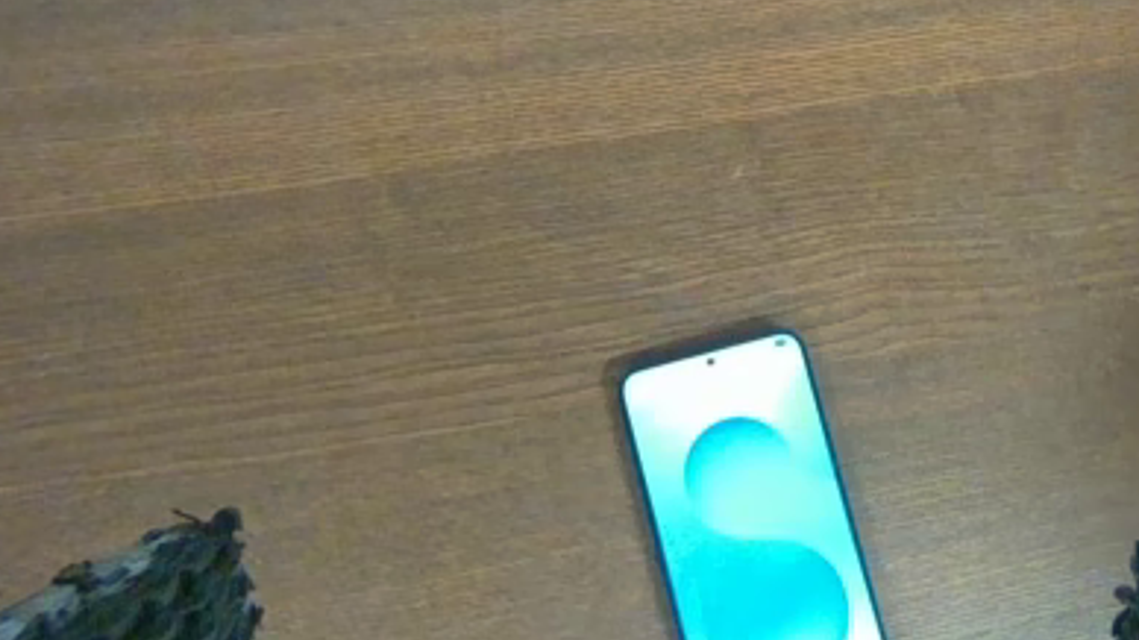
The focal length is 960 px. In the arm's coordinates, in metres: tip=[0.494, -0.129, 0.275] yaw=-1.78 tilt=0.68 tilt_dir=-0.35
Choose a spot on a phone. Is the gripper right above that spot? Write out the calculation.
Phone: at (723, 418)
Spot straight below the gripper: (619, 488)
Offset right in the picture ≈ 0.039 m
Offset up in the picture ≈ 0.028 m
Picture right, in the arm's axes = (cos(yaw), sin(yaw)) = (cos(-1.78), sin(-1.78)) = (-0.208, -0.978)
Picture up, in the arm's axes = (-sin(yaw), cos(yaw)) = (0.978, -0.208)
Move = offset right × picture right + offset up × picture up = 0.039 × (-0.208, -0.978) + 0.028 × (0.978, -0.208) = (0.019, -0.044) m
Target = tip + move = (0.494, -0.129) + (0.019, -0.044) = (0.513, -0.173) m
Distance to move = √(0.019² + (-0.044)²) = 0.048 m
Lined up (within 0.02 m)? 0.048 ≥ 0.02, so no
